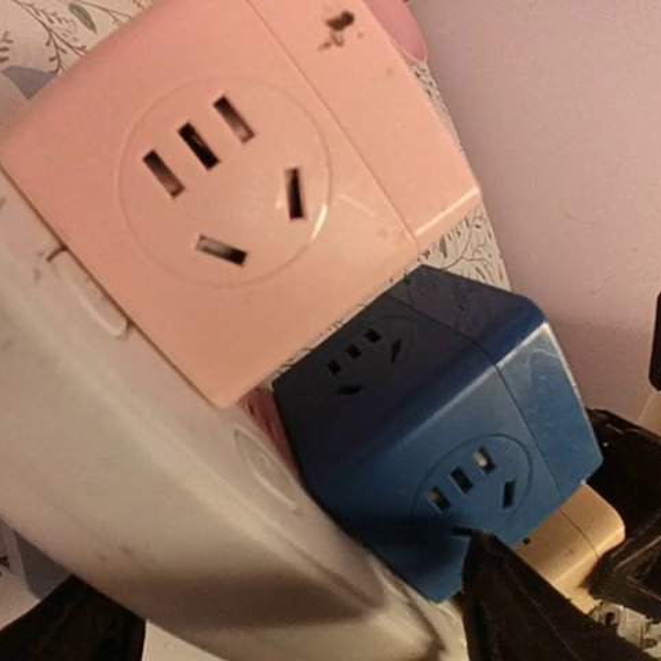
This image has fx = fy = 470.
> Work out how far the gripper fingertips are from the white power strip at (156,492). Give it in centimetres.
5.3 cm.
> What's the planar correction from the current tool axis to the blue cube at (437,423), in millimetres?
Right 25 mm and up 33 mm.
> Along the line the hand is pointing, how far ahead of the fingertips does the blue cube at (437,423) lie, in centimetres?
0.7 cm.
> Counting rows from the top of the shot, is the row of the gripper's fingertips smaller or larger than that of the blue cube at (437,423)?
Larger.
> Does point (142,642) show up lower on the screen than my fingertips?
Yes.
